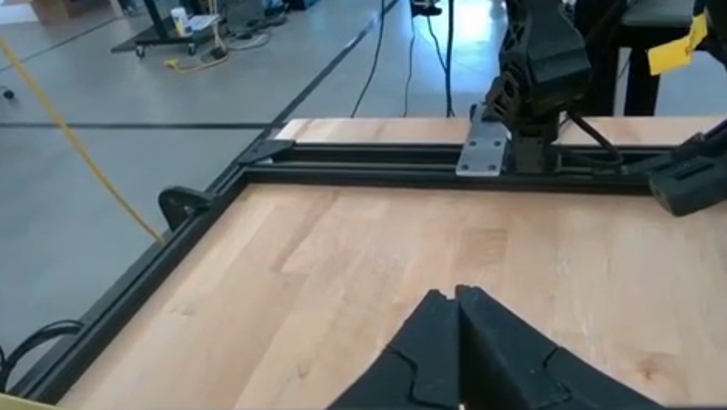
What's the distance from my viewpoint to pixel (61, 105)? That's 151.4 in.
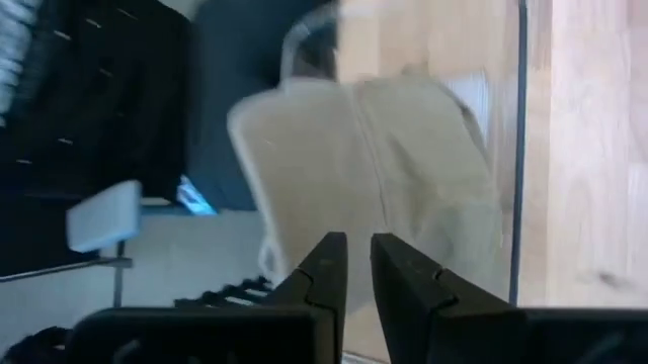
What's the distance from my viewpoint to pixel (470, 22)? That's 11.1 in.
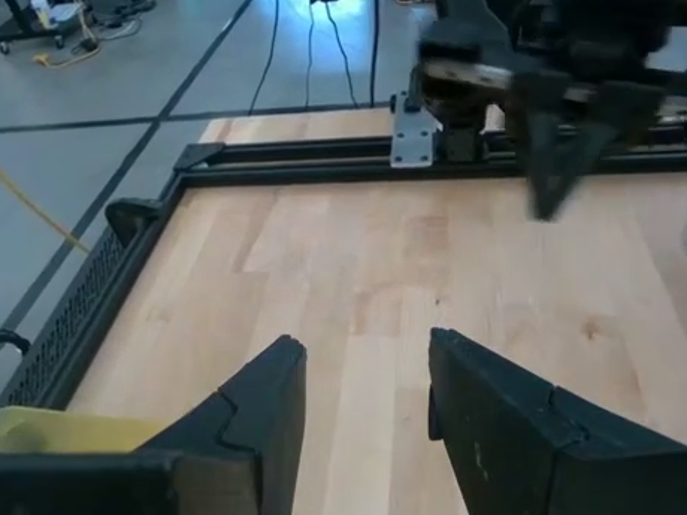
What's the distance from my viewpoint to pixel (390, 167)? That's 23.5 in.
